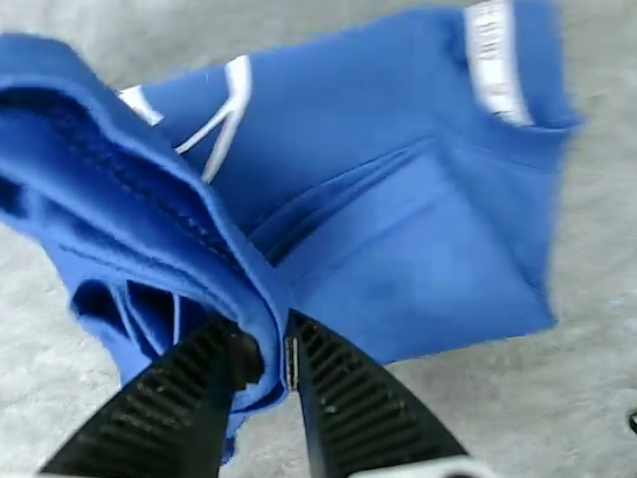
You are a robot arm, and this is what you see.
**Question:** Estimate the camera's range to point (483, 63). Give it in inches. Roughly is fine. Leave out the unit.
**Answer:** 8

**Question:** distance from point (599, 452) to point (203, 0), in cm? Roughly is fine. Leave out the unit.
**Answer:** 28

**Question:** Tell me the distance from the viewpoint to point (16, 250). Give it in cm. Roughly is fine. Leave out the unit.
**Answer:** 22

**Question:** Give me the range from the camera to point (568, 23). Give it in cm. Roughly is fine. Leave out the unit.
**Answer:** 21

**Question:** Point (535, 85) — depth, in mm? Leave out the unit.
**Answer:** 219

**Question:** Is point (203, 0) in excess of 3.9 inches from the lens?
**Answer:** yes

